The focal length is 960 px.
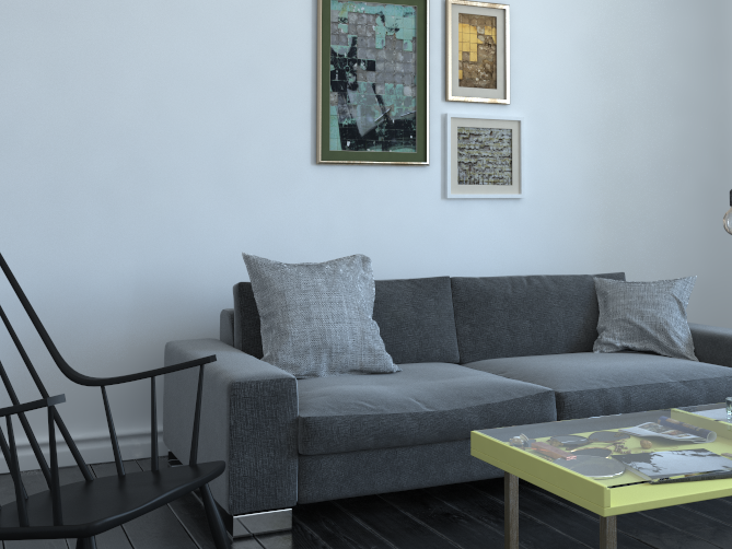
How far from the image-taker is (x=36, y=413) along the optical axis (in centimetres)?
394

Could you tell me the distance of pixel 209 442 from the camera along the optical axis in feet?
10.7

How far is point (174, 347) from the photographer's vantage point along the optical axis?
382 centimetres

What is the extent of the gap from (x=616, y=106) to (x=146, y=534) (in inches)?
124

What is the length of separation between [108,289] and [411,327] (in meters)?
1.24

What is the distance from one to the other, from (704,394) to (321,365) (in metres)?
1.47

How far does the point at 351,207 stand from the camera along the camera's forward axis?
173 inches

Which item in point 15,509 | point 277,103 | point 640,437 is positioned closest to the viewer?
point 15,509

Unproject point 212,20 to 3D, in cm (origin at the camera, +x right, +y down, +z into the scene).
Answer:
(-66, -109, 409)

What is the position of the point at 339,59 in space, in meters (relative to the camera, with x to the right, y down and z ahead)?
(-0.12, -0.98, 4.32)

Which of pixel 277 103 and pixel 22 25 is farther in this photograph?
pixel 277 103

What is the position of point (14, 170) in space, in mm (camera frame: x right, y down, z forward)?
(-1372, -413, 3839)

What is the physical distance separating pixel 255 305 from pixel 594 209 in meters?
1.98

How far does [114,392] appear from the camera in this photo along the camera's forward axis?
13.3 ft

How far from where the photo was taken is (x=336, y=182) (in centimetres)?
435

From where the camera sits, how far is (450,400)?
336cm

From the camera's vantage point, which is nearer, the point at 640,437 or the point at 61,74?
the point at 61,74

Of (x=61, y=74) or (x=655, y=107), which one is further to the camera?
(x=655, y=107)

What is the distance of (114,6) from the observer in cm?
394

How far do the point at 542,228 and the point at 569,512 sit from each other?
1.82 metres

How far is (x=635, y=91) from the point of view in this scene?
496cm

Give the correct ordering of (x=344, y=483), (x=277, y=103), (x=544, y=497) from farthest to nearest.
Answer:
1. (x=277, y=103)
2. (x=544, y=497)
3. (x=344, y=483)

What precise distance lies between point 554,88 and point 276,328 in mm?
2067
